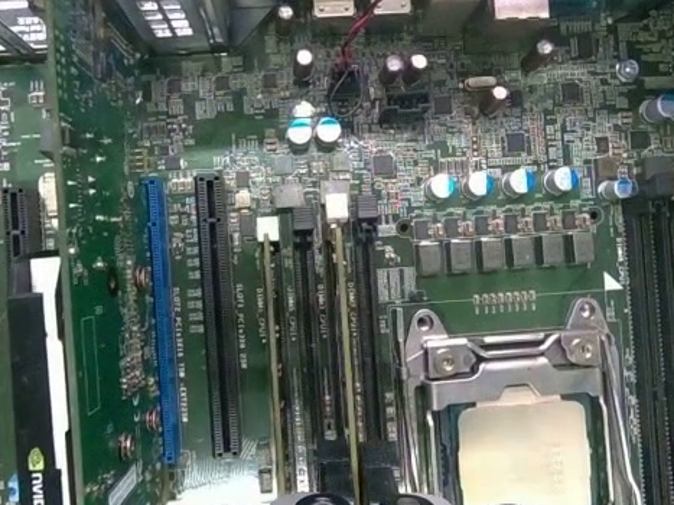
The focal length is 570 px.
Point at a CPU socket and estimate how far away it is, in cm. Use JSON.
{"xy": [521, 455], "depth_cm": 18.5}
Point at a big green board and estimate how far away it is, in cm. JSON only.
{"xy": [507, 107], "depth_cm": 19.5}
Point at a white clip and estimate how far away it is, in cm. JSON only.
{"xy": [337, 201], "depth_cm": 17.3}
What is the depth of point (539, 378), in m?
0.187
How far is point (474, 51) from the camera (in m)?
0.194
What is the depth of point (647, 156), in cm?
19.6
